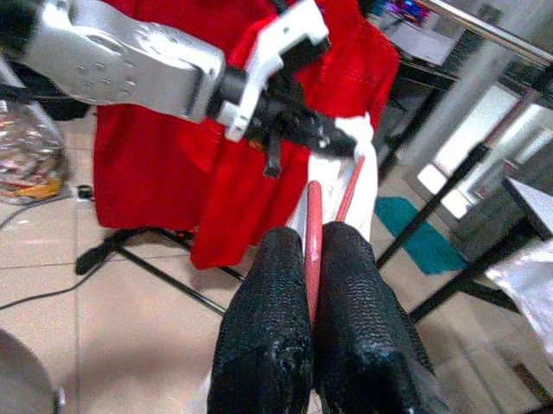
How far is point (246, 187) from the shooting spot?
80.7 centimetres

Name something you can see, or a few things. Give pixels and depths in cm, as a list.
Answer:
- bar [315,250]: 8.1 cm

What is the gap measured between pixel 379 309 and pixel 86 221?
1218mm

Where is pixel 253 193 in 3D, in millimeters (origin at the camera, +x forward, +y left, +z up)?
(826, 55, 22)

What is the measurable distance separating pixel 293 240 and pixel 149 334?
946 mm

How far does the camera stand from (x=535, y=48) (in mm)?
569

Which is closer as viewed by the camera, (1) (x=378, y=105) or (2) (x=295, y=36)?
(2) (x=295, y=36)

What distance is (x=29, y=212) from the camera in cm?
106.5

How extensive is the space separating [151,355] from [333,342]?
0.94 meters

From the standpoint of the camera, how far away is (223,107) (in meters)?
0.28

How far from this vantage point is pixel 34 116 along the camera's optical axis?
1.02m

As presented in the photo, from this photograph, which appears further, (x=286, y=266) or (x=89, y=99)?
(x=89, y=99)

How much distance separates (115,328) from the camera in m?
0.89

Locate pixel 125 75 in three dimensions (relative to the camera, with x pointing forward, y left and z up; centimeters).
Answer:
(24.1, 10.5, 8.9)

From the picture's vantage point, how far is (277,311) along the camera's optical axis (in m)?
0.06

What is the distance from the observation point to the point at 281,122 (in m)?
0.29

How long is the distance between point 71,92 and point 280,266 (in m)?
0.24

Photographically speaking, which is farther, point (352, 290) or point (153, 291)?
point (153, 291)
